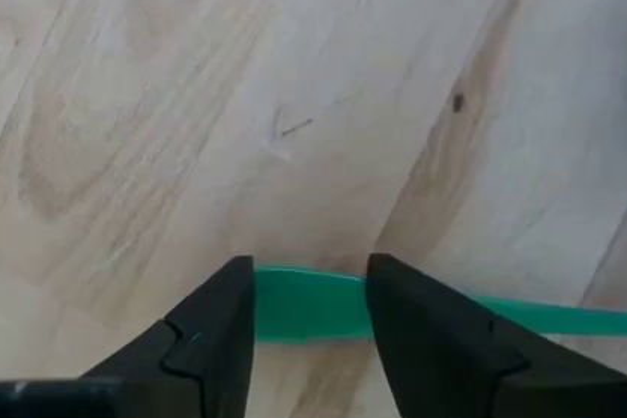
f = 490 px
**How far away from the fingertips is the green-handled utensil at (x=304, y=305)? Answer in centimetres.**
1.0 cm.

